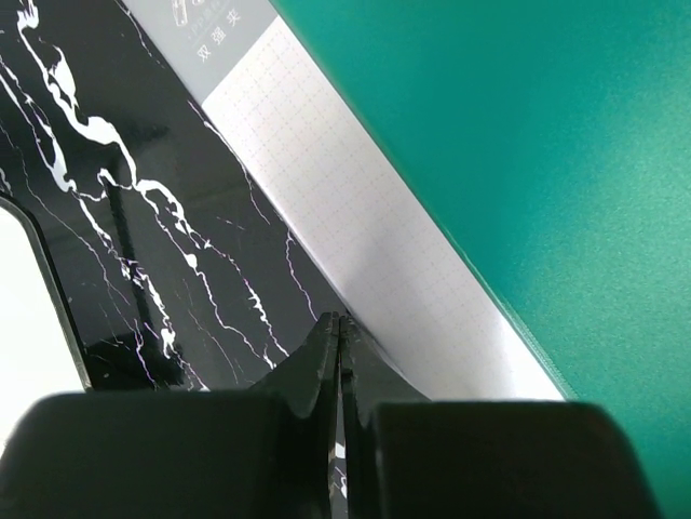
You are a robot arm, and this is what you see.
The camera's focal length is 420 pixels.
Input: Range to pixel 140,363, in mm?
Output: 245
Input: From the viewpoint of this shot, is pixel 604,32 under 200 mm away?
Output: Yes.
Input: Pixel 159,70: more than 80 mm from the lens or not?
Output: Yes.
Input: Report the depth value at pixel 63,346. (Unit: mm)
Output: 223
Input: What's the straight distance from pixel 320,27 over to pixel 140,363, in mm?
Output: 212
